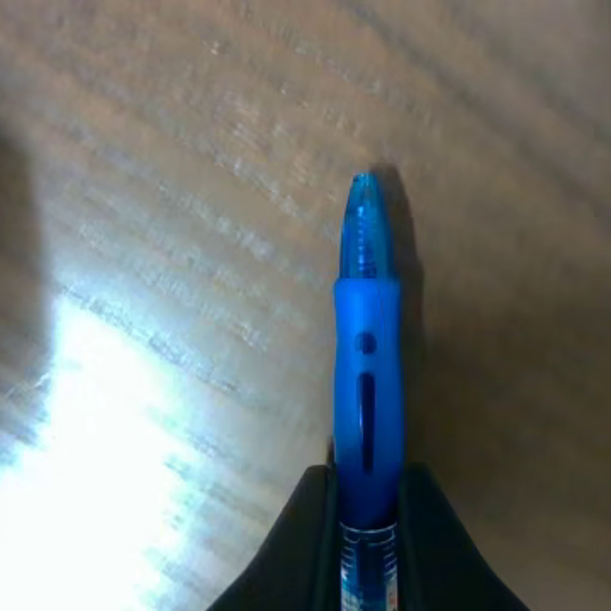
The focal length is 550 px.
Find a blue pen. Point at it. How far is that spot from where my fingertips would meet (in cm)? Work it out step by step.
Where the fingertips would meet: pixel (370, 505), depth ≈ 9.5 cm
Blue pen: pixel (367, 426), depth ≈ 8.7 cm
Forward = object depth − fingertip depth = 8.7 − 9.5 = -0.8 cm
Right of the fingertips ≈ 0.0 cm
Down from the fingertips ≈ -1.5 cm
Total distance = √(forward² + right² + down²) = √((-0.8)² + 0.0² + (-1.5)²) = 1.7 cm
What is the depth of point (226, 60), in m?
0.091
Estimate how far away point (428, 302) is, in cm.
9.7
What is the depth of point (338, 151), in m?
0.094
